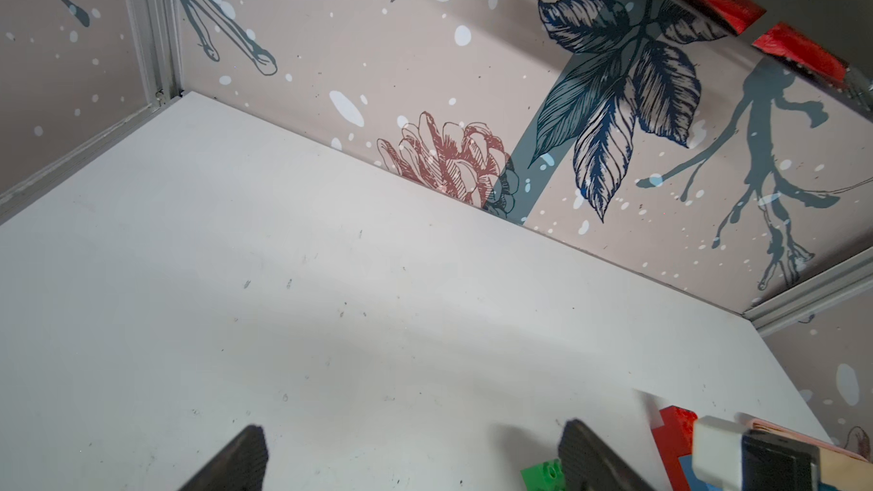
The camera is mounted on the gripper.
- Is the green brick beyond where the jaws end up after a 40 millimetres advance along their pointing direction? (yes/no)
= Yes
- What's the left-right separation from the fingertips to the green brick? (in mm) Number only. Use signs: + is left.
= -105
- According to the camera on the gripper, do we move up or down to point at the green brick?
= down
